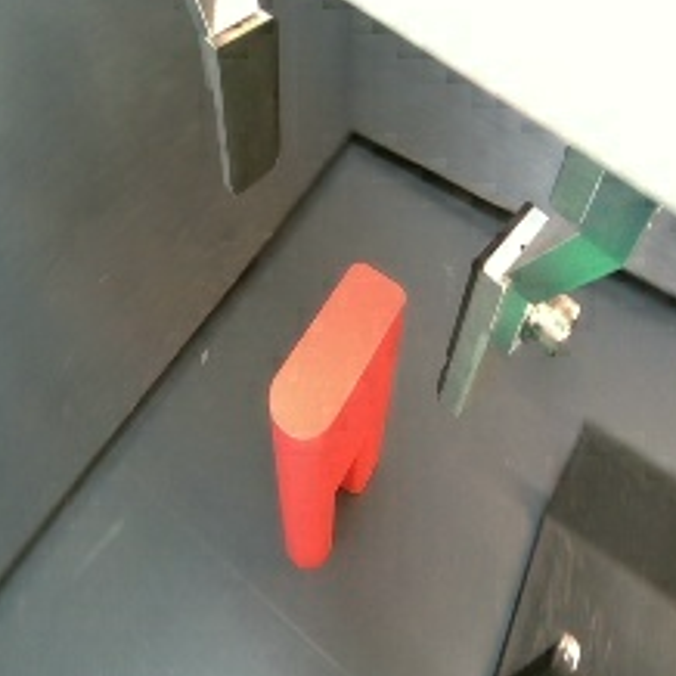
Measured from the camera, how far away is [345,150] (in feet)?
1.264

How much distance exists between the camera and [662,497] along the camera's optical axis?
22.5cm

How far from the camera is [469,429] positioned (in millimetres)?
274

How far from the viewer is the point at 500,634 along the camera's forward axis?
0.737 ft

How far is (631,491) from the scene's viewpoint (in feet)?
0.754

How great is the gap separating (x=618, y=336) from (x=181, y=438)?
0.879 feet

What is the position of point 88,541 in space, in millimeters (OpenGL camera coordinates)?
(-127, -77, -236)

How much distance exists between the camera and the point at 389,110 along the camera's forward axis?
372 mm

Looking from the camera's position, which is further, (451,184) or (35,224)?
(451,184)

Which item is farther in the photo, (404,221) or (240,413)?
(404,221)

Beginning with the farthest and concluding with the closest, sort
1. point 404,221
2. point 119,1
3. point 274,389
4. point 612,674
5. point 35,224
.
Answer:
point 404,221
point 119,1
point 35,224
point 612,674
point 274,389

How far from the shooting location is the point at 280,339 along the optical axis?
299 mm

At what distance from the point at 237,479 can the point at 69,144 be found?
15.8 cm

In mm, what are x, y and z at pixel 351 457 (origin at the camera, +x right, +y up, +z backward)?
(6, -37, -200)

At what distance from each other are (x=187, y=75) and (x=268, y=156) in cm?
16.0

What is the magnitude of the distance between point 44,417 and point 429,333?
0.217 metres

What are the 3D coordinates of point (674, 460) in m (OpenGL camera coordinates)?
(0.183, -0.050, -0.269)

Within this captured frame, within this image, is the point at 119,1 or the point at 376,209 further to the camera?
the point at 376,209

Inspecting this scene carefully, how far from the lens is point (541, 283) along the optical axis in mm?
104

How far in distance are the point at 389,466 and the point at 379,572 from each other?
4.4 cm

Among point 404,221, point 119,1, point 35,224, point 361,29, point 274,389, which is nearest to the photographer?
point 274,389

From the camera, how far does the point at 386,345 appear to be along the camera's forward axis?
0.600 feet
